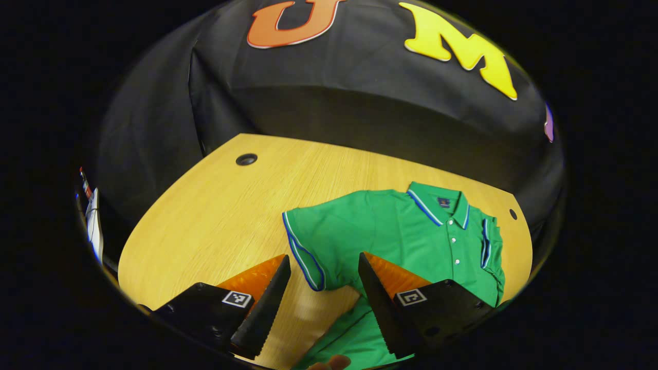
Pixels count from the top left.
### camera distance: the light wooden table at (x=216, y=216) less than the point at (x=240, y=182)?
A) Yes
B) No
A

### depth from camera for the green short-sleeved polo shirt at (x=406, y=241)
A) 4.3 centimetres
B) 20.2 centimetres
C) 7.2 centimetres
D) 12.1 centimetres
B

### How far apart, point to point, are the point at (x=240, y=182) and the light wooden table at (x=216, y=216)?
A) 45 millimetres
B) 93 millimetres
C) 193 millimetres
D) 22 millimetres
B

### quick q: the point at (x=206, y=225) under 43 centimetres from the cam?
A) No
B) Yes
B

